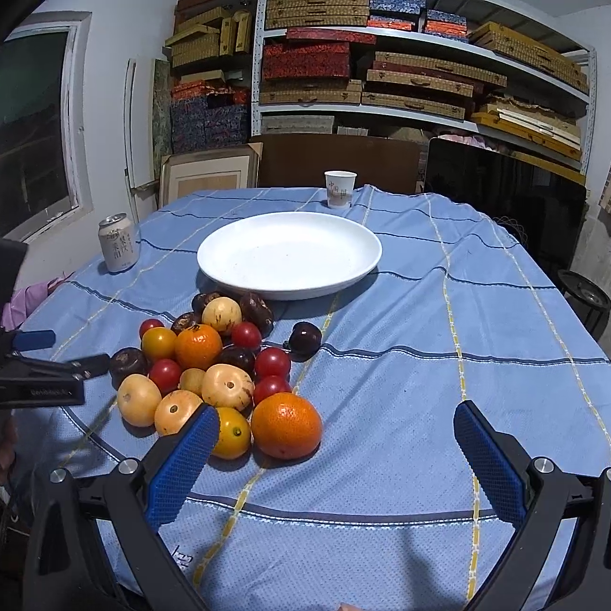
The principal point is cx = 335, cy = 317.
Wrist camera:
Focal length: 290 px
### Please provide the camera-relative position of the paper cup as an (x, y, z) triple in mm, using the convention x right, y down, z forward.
[4, -299, 606]

